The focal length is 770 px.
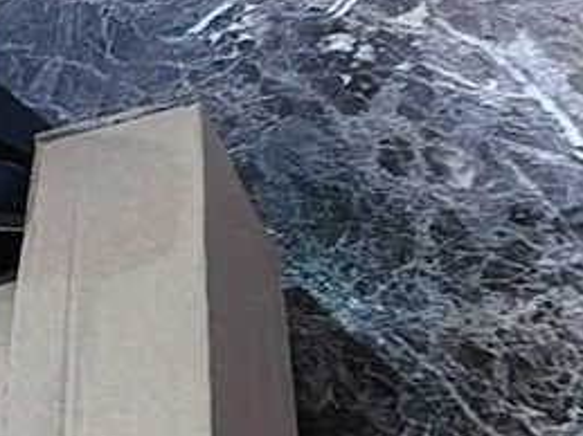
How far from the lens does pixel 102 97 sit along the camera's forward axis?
1.204 feet

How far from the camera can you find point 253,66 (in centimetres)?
34.8

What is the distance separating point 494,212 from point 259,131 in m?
0.11

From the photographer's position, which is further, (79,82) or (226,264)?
(79,82)

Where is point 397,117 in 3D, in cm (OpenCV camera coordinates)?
(4.3, -4.1, 31.0)

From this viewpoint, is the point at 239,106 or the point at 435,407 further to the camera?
the point at 239,106

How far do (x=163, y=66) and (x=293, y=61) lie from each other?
2.64 inches

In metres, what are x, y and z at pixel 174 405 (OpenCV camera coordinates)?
(-0.025, 0.040, 0.160)

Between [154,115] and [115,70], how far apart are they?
18.4cm

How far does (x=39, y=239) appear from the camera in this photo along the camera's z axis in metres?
0.19

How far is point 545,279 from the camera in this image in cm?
25.7

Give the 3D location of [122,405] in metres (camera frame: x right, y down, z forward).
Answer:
(-0.037, 0.041, 0.163)

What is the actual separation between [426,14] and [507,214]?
109mm

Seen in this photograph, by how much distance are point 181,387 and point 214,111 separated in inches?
7.75

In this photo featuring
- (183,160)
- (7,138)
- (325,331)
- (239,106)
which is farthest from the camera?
(239,106)

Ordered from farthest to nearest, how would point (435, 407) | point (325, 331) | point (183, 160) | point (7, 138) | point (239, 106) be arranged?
point (239, 106) → point (325, 331) → point (435, 407) → point (7, 138) → point (183, 160)

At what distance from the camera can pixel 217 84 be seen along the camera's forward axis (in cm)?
34.8

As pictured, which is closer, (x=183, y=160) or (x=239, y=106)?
(x=183, y=160)

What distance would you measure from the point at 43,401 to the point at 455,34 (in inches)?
9.26

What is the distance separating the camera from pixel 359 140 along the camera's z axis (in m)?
0.31

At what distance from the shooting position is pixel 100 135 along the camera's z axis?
8.09 inches

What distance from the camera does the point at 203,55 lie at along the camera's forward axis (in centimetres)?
36.1

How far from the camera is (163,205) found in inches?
7.37
